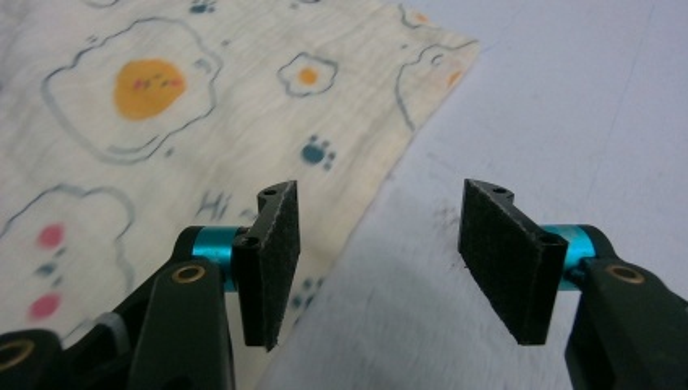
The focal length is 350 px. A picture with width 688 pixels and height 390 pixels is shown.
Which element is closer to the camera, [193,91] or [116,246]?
[116,246]

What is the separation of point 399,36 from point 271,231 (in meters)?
0.17

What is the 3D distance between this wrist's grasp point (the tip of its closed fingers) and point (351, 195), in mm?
29

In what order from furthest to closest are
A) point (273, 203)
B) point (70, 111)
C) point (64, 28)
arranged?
point (64, 28) > point (70, 111) > point (273, 203)

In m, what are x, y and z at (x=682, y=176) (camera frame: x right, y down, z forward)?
(0.154, -0.008, 0.159)

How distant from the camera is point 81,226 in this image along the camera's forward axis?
0.411ft

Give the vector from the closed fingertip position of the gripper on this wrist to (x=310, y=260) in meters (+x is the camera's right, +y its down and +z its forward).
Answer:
(-0.020, 0.017, 0.012)

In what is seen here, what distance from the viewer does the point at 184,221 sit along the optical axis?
129mm

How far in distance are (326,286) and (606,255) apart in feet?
0.26

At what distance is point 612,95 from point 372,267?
167 millimetres

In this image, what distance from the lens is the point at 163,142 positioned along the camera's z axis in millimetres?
148

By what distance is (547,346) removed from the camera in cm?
11.5

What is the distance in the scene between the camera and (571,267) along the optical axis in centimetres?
7.0

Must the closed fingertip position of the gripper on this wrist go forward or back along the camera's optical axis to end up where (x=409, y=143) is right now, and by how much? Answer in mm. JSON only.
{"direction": "forward", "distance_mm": 45}

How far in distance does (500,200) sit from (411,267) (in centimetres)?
5.4

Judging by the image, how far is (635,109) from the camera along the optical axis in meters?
0.18

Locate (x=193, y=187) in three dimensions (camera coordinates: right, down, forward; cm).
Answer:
(-5.8, -0.3, 13.8)

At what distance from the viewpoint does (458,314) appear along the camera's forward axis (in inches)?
4.66

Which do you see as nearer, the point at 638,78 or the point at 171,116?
the point at 171,116

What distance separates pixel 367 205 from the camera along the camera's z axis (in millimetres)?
139

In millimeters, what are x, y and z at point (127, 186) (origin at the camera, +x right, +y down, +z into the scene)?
(-84, -3, 136)

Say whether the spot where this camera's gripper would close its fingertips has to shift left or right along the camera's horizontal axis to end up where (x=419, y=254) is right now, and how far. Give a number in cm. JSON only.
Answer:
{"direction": "right", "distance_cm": 1.9}

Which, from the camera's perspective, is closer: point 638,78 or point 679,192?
point 679,192

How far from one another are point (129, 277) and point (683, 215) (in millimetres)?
218

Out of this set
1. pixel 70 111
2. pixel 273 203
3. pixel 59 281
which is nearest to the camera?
pixel 273 203

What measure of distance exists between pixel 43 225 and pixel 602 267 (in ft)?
0.55

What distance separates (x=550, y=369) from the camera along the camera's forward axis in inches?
4.37
